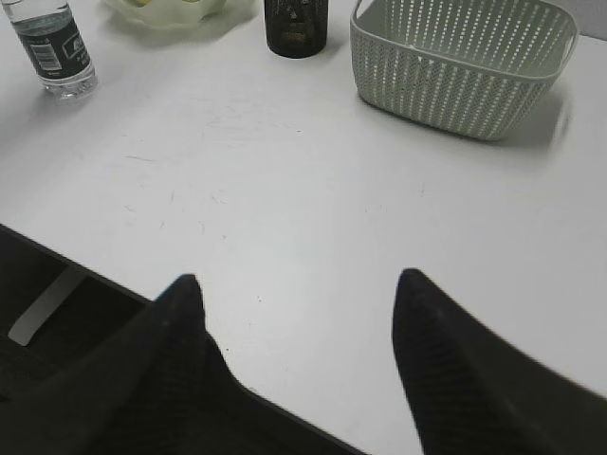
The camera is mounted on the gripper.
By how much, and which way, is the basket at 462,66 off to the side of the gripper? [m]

right: 0.150m

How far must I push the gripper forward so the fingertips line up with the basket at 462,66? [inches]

12.9in

